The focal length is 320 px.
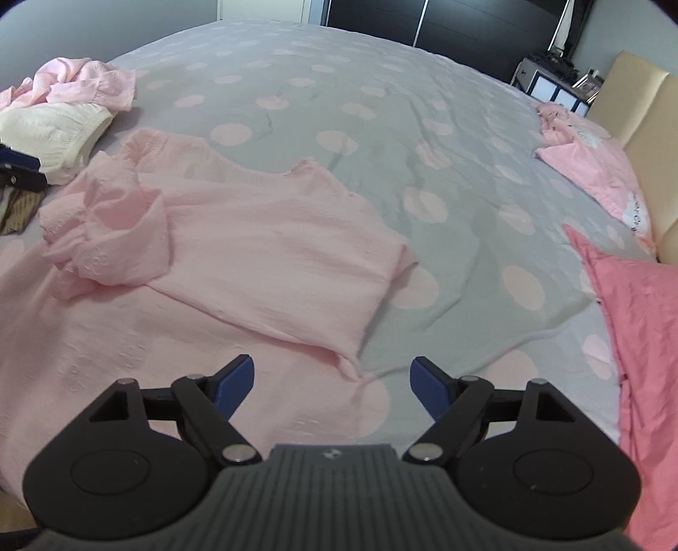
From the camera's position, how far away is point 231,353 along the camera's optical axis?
25.9 cm

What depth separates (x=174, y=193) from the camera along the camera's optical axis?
33.5 centimetres

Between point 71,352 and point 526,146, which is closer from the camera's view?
point 71,352

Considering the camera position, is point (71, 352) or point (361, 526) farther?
point (71, 352)

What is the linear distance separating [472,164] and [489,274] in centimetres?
27.4

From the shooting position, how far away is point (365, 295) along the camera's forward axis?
0.286 metres

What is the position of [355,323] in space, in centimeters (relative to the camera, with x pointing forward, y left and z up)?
(27.4, -1.8, -3.3)

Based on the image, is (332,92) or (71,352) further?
(332,92)

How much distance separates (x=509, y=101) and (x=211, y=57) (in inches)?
40.83

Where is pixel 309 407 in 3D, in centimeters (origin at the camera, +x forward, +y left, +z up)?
(25.7, 2.1, -10.4)

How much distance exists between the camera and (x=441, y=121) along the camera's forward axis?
0.626m

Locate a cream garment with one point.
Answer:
(55, 132)

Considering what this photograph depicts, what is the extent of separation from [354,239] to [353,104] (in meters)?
0.436

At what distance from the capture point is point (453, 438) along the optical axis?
6.1cm

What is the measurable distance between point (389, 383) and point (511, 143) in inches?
27.72

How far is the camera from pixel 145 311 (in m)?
0.253

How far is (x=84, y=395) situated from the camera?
0.210m

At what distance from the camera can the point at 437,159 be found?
51.5 cm
